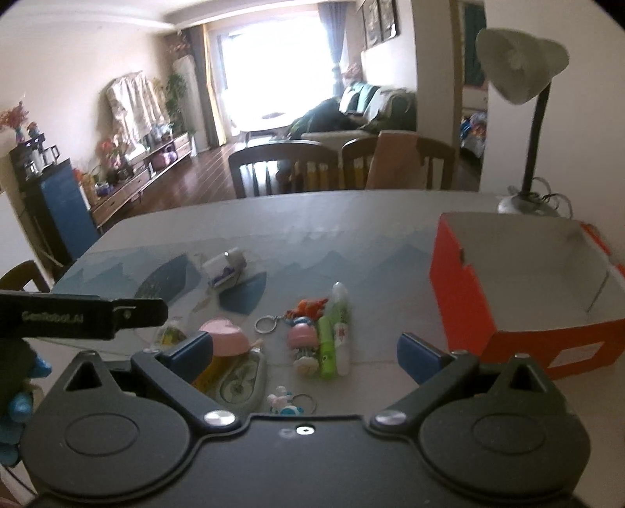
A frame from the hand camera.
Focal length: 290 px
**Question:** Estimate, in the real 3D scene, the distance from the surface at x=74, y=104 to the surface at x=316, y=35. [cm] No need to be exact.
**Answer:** 317

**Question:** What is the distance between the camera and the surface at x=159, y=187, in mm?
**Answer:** 3135

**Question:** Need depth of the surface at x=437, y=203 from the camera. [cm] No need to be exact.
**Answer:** 53

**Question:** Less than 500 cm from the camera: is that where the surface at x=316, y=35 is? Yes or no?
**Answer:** Yes

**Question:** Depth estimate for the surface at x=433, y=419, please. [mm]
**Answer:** 55

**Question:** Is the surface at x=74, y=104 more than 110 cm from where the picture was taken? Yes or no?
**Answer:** Yes

